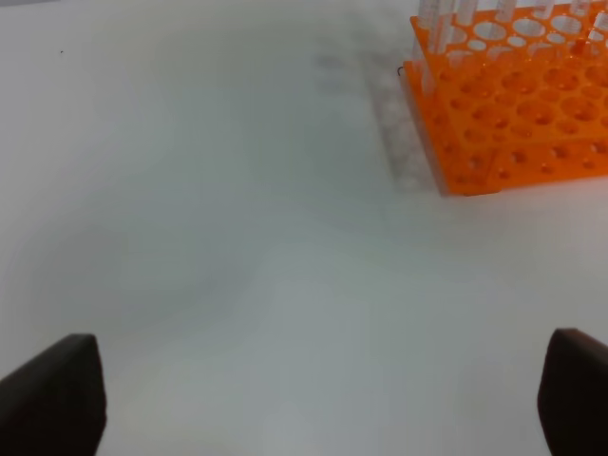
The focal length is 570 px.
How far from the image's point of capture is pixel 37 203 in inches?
17.63

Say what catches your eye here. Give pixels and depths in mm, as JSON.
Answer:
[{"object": "rack", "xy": [513, 114], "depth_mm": 438}]

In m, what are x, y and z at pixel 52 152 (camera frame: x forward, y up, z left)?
(0.481, 0.065, 0.213)

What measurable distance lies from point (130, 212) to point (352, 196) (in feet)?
0.567

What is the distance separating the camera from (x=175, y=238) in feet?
1.407

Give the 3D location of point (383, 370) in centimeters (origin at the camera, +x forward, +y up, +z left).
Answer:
(36.8, -8.9, -4.7)

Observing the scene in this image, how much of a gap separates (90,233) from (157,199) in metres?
0.055

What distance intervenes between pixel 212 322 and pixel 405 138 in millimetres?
234

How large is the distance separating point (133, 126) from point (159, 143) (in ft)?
0.106

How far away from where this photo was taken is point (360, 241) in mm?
430

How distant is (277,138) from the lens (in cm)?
49.6

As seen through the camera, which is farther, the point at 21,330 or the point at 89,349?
the point at 21,330

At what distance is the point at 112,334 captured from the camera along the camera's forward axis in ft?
1.252

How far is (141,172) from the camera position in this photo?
1.537 ft

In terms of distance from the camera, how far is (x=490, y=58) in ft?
1.602

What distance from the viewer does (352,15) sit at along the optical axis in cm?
61.1

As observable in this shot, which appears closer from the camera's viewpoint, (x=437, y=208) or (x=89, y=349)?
(x=89, y=349)
